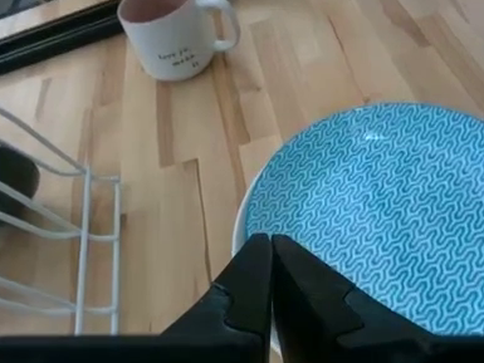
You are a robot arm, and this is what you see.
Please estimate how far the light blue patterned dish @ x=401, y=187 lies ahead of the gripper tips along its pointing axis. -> 0.199 m
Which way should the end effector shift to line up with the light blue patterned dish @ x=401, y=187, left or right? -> right
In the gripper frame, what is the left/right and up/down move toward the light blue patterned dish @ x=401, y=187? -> 0.120 m right, 0.058 m down
